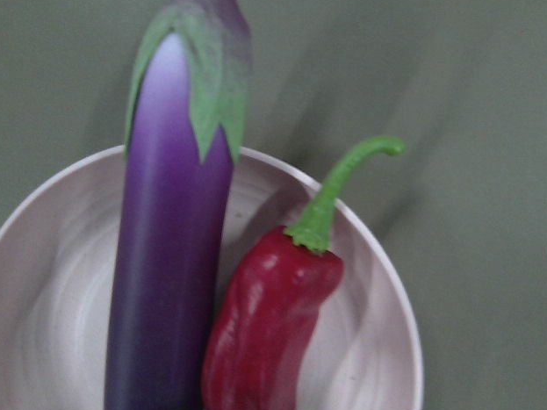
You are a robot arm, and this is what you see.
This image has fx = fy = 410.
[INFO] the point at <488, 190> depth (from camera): 17.3 cm.
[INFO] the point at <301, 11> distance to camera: 18.1 cm.
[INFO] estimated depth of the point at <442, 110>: 17.4 cm.
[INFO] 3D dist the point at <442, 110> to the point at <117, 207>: 15.3 cm.
